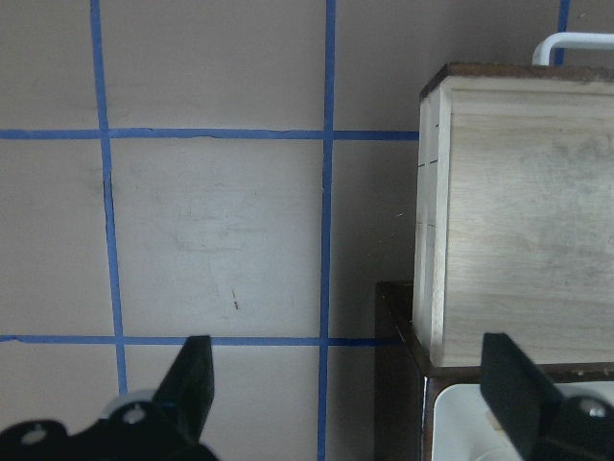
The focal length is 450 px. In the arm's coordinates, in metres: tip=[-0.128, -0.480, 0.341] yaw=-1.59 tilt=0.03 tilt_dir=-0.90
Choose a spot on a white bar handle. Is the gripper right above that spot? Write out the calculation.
White bar handle: pixel (582, 40)
Where the gripper would land: (324, 207)
Error right in the image ≈ 0.194 m
Error up in the image ≈ 0.143 m
Image right, in the arm's axes = (cos(yaw), sin(yaw)) = (cos(-1.59), sin(-1.59)) = (-0.019, -1.000)
Image up, in the arm's axes = (-sin(yaw), cos(yaw)) = (1.000, -0.019)
Move = error right × image right + error up × image up = 0.194 × (-0.019, -1.000) + 0.143 × (1.000, -0.019) = (0.139, -0.197) m
Goal = tip + move = (-0.128, -0.480) + (0.139, -0.197) = (0.011, -0.677) m
Distance to move = √(0.139² + (-0.197)²) = 0.241 m
Lined up (within 0.02 m)? 0.241 ≥ 0.02, so no
